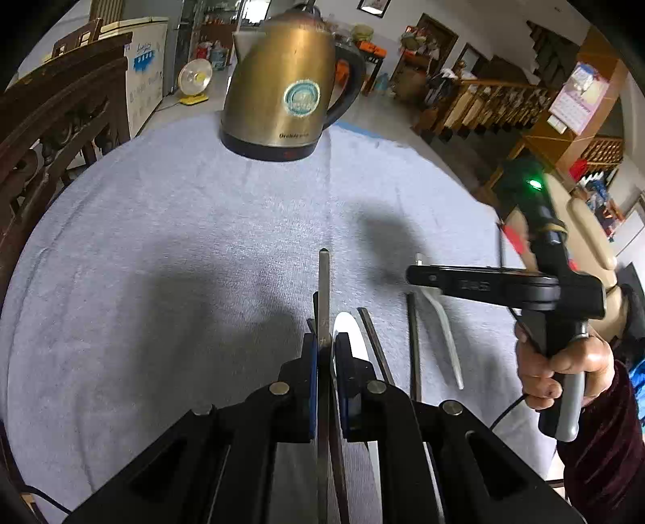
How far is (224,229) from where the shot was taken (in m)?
0.234

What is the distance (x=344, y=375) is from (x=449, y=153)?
3.052 m

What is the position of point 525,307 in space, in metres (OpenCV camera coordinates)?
(0.129, 0.019, 0.115)

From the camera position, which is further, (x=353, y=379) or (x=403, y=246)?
(x=403, y=246)

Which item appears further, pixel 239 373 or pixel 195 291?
pixel 195 291

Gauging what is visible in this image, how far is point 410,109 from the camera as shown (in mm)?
3468

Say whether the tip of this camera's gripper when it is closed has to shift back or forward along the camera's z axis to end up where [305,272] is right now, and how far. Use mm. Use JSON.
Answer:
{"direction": "forward", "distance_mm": 104}

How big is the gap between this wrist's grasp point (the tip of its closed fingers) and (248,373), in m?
0.078

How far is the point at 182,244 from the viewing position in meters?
0.210

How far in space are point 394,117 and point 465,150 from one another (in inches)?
43.09

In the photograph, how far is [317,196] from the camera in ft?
0.991

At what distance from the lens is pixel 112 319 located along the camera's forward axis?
0.497 feet

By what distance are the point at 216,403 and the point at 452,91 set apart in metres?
3.395

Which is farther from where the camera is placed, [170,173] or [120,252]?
[170,173]

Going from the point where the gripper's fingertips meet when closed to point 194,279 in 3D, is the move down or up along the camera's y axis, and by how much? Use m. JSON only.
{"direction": "up", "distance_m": 0.033}

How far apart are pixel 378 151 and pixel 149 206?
0.413 m

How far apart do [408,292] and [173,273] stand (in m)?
0.239

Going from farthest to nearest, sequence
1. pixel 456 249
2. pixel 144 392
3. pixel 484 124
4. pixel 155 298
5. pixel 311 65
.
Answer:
pixel 484 124, pixel 456 249, pixel 311 65, pixel 155 298, pixel 144 392

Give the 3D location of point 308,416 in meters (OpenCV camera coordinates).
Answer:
(-0.004, 0.043, 0.067)

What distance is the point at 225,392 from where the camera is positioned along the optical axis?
0.158m

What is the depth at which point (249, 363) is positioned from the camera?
175 millimetres

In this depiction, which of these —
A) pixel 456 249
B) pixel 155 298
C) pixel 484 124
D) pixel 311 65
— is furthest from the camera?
pixel 484 124

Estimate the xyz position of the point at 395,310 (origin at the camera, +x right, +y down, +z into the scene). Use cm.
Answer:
(7.5, 3.4, 24.2)

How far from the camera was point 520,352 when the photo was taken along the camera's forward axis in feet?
0.454

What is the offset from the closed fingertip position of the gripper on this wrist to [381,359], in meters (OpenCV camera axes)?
(0.054, 0.039, 0.078)

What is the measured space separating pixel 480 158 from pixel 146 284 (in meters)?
3.078

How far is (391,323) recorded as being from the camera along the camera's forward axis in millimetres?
233
